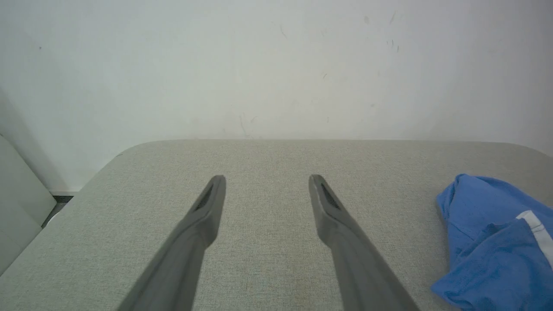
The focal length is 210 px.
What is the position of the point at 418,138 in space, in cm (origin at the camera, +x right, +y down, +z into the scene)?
(47.1, -4.3, 68.3)

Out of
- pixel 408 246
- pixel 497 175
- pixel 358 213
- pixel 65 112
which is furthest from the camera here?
pixel 65 112

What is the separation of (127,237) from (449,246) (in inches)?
16.08

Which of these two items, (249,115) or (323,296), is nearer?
(323,296)

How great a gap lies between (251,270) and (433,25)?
658 mm

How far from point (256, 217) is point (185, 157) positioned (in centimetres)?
23.3

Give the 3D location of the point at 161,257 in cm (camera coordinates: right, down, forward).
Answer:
(-3.4, 3.2, 6.3)

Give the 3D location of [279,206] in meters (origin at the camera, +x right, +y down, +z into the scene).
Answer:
(0.008, 0.082, 0.315)

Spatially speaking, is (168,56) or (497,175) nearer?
(497,175)

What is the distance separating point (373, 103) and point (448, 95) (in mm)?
217

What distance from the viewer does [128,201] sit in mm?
345

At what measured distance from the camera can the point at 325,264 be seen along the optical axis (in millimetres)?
246

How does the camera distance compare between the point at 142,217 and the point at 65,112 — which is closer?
the point at 142,217

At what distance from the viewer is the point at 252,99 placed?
61.2cm

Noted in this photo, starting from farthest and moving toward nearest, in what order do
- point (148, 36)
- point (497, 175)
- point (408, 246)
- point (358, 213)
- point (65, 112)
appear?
point (65, 112) > point (148, 36) > point (497, 175) > point (358, 213) > point (408, 246)

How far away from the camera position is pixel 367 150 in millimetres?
456

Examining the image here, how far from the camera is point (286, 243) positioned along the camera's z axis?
0.879 ft

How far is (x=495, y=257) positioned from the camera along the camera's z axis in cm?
19.0

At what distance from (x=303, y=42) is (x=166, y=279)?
56.7cm

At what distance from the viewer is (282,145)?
1.580 ft

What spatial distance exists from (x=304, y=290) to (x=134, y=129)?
69.0cm

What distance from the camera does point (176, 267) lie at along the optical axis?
2.37 inches

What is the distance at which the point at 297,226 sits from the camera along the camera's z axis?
11.27 inches
